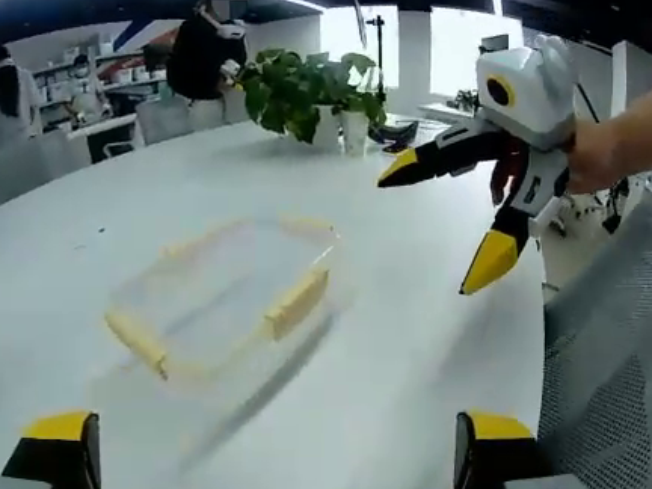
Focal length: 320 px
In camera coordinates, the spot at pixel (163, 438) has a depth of 6.4 inches.
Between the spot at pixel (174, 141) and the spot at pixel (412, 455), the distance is 47.5 inches.
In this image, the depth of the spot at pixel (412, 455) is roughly 6.6 inches.
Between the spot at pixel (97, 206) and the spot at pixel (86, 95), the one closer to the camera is the spot at pixel (97, 206).
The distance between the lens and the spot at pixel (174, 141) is 41.7 inches.
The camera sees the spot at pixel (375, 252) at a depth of 15.0 inches.
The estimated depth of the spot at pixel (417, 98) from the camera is 183.8 inches.
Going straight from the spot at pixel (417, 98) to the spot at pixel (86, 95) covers 194.3 inches.
